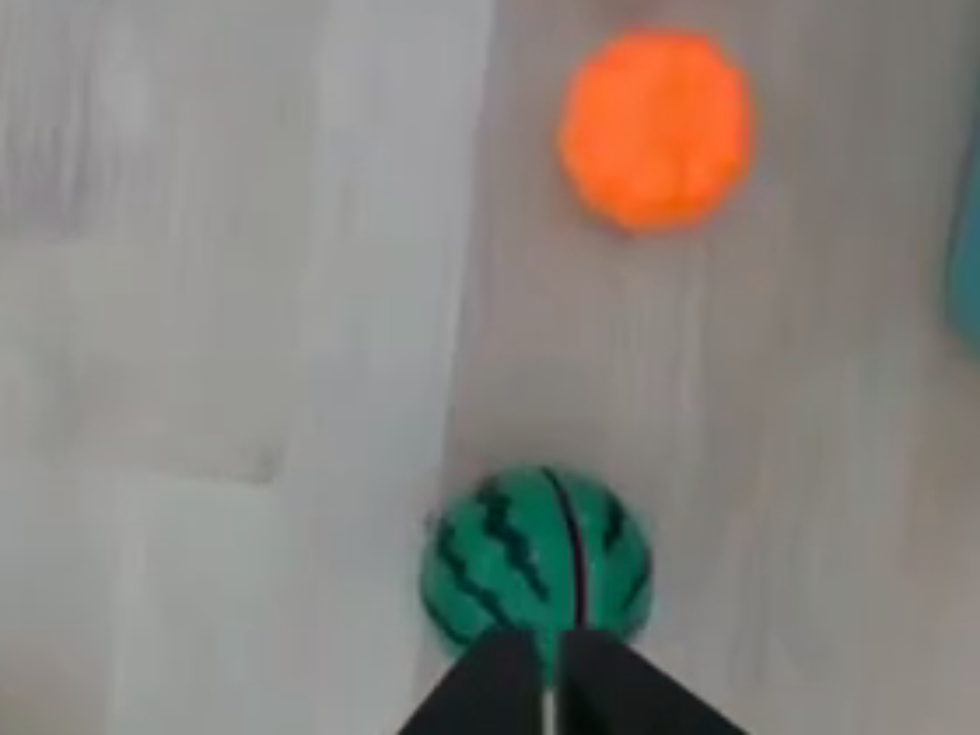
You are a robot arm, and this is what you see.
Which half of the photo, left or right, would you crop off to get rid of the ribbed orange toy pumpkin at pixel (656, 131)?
Right.
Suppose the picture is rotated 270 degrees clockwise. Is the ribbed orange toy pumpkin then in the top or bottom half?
Top.
